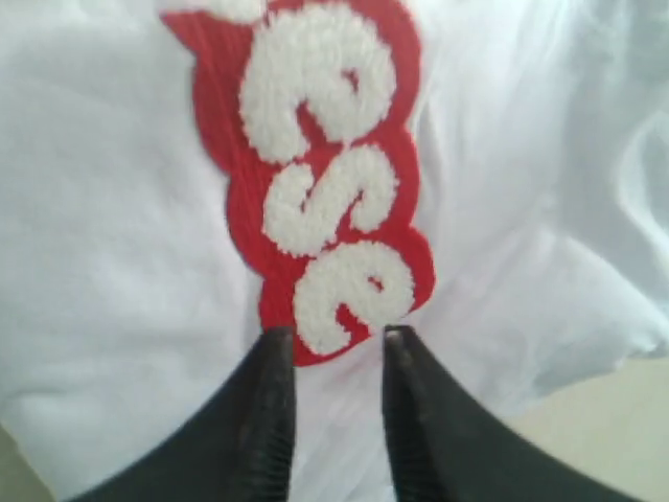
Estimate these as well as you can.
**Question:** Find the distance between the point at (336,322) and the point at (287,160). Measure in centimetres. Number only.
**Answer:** 6.5

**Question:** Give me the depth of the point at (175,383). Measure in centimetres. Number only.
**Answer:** 15.5

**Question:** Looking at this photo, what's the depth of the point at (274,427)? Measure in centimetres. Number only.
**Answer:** 8.7

